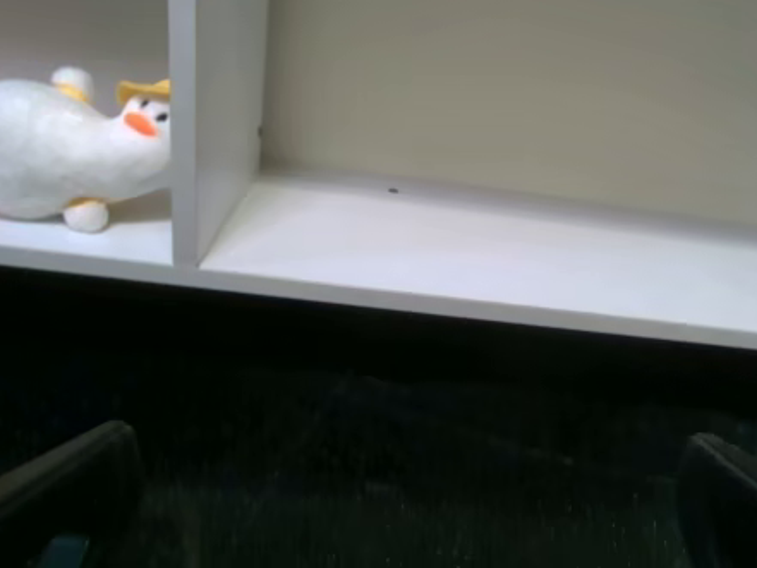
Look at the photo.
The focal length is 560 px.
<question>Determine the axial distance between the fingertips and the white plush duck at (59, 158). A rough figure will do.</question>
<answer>approx. 23 cm</answer>
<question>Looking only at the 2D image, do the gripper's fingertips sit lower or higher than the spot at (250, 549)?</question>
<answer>higher</answer>
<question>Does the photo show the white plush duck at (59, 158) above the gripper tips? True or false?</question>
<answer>true</answer>
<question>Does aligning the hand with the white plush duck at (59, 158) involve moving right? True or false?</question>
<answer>false</answer>
